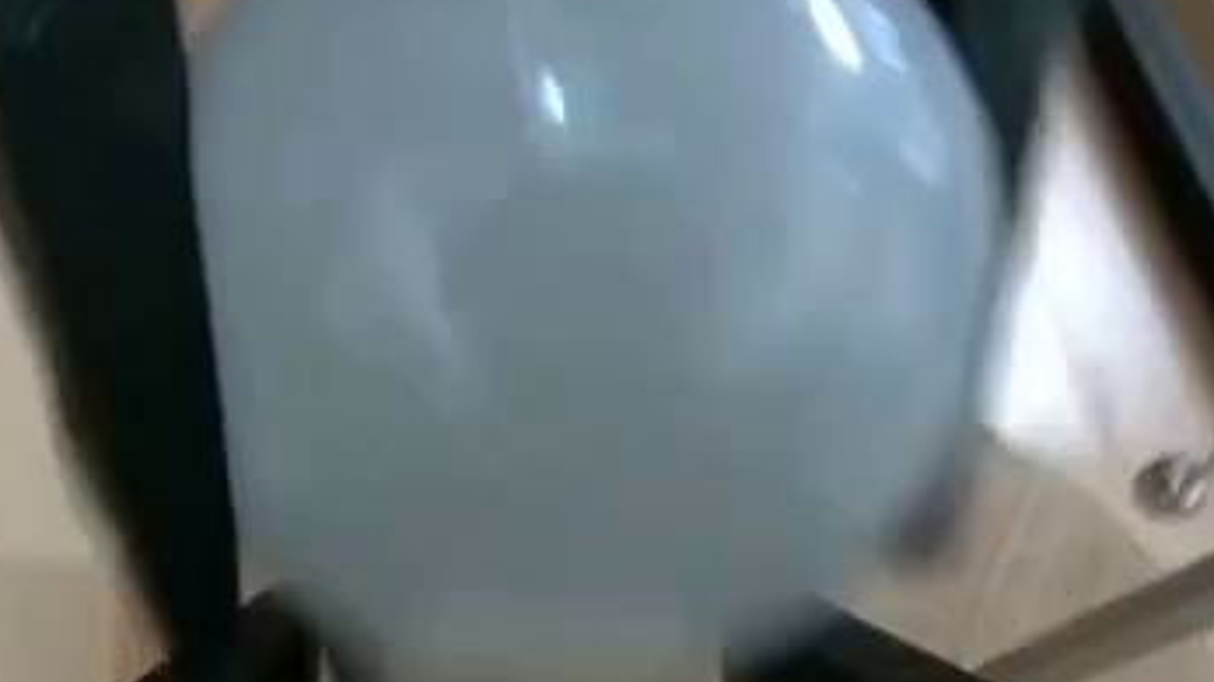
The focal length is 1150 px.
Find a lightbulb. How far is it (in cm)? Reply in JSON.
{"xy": [596, 159], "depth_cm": 6.5}
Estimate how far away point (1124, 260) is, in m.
0.367
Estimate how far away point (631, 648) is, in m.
0.073
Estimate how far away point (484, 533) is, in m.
0.069
